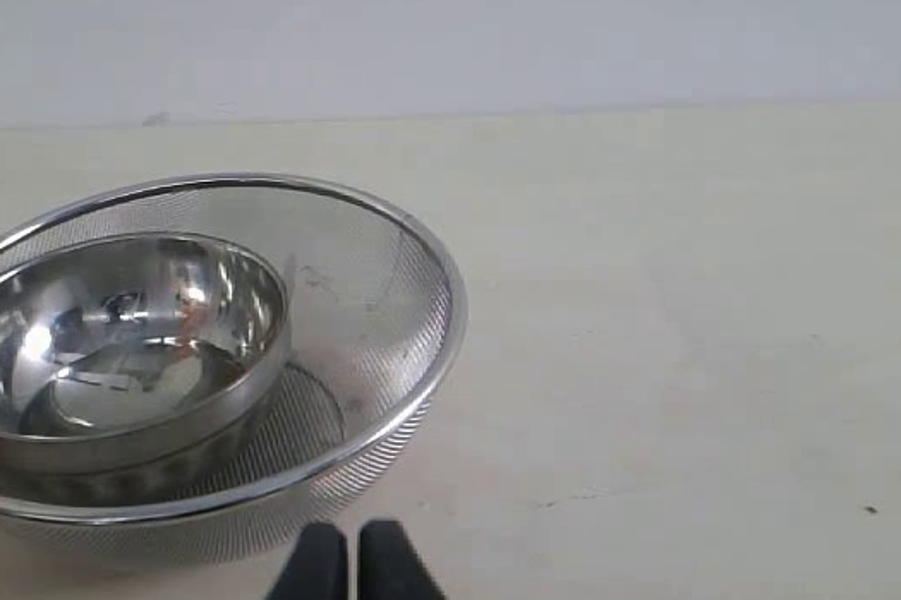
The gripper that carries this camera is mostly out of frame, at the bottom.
the strainer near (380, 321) along-axis distance ahead of gripper (cm):
22.9
the strainer lateral offset from the fingertips (cm):
right 1.1
